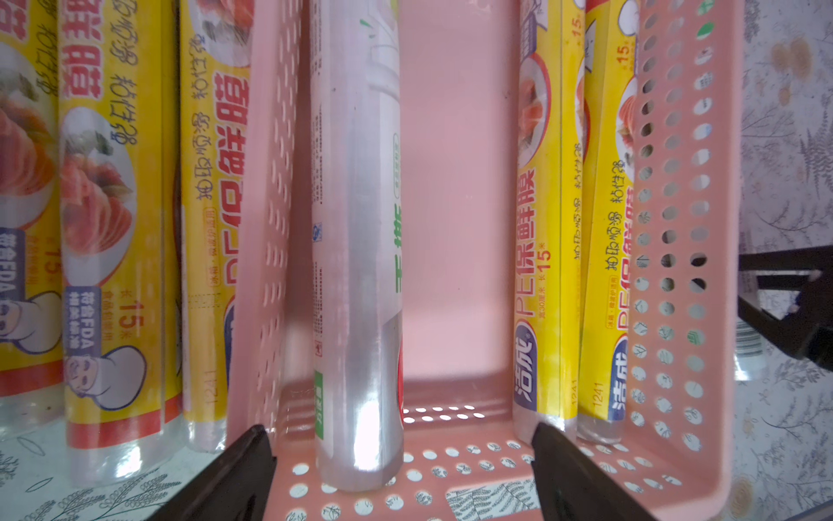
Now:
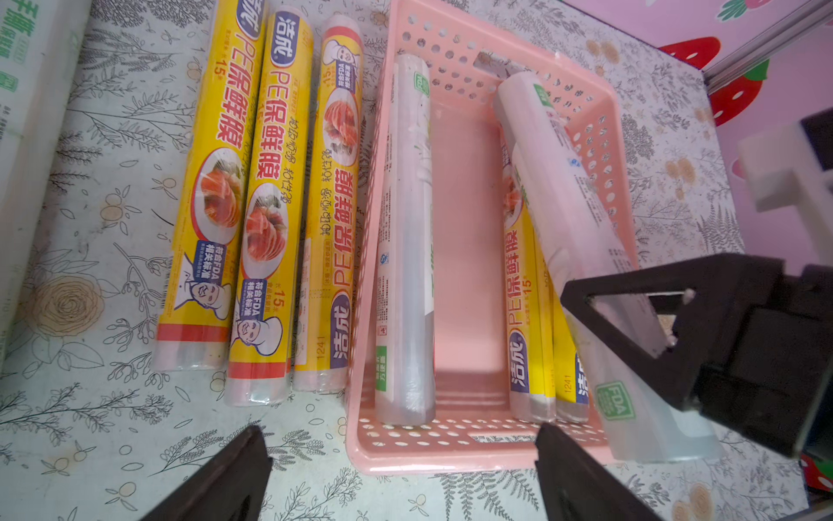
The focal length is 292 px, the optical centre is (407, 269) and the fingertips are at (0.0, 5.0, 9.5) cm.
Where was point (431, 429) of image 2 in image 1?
[394, 486]
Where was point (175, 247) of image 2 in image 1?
out of view
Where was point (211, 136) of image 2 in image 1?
out of view
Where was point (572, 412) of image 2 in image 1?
[601, 431]
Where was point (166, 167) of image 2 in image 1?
out of view
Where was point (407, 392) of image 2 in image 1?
[353, 444]
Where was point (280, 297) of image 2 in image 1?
[134, 312]
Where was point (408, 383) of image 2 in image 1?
[355, 431]
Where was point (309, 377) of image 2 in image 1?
[197, 431]
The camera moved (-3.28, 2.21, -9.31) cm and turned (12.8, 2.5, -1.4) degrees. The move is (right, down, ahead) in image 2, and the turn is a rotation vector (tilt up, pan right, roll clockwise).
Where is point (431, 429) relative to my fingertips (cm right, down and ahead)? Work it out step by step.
Same point in image 1: (394, 486)
Lens distortion: small
With the camera's turn undone = (394, 486) rotated by (-12.8, -2.5, 1.4) degrees = (369, 610)
Parallax in y = 610 - 429 = 181 px
Pixels from centre = 610 - 269 = 341 px
Depth = (focal length · move down - pixels from centre · move ahead) / parallax = (292 · 2.21 - 341 · (-9.31)) / 181 = (645.32 - (-3174.71)) / 181 = 3820.03 / 181 = 21.1 cm
Right of the camera ≈ 1.8 cm
Down from the camera ≈ 10.8 cm
Offset = (right, down, depth) - fingertips = (1.8, 10.8, 21.1) - (0.0, 5.0, 9.5) = (1.8, 5.8, 11.6) cm
Between the fingers? no
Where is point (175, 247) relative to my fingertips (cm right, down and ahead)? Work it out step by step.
Same point in image 1: out of view, so can't triangulate
Depth ≈ 19.2 cm
Right of the camera = (x - centre x) · depth / focal length = (175 - 407) · 19.2 / 292 = -15.3 cm
Down from the camera = (y - centre y) · depth / focal length = (247 - 269) · 19.2 / 292 = -1.4 cm
Offset = (right, down, depth) - fingertips = (-15.3, -1.4, 19.2) - (0.0, 5.0, 9.5) = (-15.3, -6.4, 9.7) cm
Between the fingers? no
